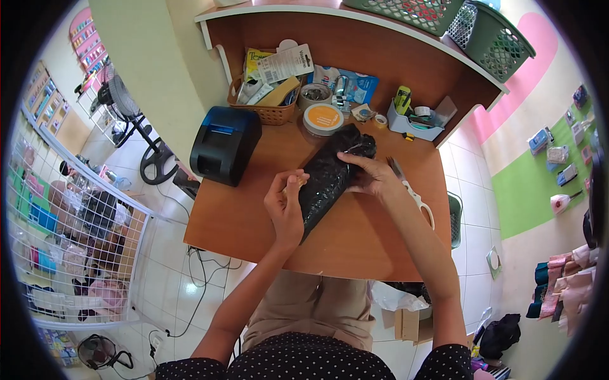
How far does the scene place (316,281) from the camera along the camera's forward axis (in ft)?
1.79

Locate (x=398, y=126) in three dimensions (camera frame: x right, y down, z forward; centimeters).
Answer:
(24.1, -18.4, 44.7)

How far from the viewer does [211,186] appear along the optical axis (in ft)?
1.26

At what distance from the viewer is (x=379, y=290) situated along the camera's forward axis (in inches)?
25.61

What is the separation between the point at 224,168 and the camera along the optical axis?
345 millimetres

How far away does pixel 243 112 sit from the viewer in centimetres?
36.5

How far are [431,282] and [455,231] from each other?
56.1 centimetres

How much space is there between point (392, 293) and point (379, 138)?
58.4 cm

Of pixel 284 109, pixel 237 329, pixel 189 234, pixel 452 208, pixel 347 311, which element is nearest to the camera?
pixel 237 329

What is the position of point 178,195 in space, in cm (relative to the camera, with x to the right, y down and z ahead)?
(-83.3, -1.1, 107.7)

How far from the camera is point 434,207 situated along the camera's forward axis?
389mm

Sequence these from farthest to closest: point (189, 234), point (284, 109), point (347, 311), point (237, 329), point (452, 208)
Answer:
point (452, 208)
point (347, 311)
point (284, 109)
point (189, 234)
point (237, 329)

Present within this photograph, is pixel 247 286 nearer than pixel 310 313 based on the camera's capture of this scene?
Yes

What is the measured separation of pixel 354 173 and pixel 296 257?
0.20m

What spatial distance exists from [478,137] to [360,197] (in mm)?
2233

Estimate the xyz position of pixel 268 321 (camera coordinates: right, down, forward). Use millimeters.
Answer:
(-96, 321, 421)

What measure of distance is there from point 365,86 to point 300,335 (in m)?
0.59

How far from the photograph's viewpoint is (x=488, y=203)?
3.951 ft

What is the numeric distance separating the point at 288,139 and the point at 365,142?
0.600 ft

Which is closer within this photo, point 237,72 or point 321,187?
point 321,187

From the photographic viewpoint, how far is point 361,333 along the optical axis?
16.08 inches

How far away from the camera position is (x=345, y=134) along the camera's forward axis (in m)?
0.36

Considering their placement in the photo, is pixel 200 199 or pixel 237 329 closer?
pixel 237 329
